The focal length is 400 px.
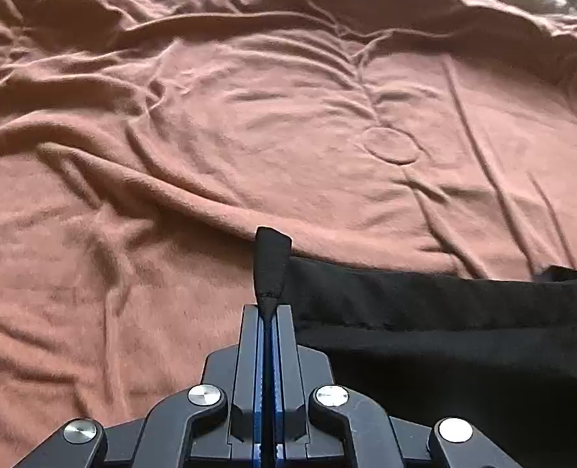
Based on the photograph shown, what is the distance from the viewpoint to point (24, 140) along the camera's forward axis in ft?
0.869

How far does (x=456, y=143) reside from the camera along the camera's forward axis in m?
0.363

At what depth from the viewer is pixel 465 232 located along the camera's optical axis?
11.63 inches

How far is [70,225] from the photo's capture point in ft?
0.765

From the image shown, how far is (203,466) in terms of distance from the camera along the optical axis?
65mm

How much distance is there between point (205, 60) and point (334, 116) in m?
0.147

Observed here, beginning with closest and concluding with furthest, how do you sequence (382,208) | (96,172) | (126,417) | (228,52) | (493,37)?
1. (126,417)
2. (96,172)
3. (382,208)
4. (228,52)
5. (493,37)

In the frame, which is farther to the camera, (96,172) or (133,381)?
(96,172)

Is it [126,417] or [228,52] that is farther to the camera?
[228,52]

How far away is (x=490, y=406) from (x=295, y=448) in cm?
16.2

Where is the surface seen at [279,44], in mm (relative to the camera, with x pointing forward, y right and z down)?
(410, -8, -212)

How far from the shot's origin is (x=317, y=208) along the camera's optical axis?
282mm

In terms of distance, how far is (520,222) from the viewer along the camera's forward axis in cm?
31.3

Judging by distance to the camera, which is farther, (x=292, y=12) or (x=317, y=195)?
(x=292, y=12)

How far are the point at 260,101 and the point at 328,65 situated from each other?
10.9 centimetres

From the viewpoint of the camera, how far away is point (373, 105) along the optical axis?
376mm

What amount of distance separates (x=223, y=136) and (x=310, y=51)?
7.15 inches

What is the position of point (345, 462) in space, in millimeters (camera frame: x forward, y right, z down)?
(65, 11, 43)

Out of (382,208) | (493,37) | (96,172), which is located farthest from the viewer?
(493,37)

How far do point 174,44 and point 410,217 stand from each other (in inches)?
11.77

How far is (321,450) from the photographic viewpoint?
68 millimetres

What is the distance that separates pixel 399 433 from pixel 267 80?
1.172 ft

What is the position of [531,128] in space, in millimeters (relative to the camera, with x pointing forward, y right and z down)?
(420, 308, -126)
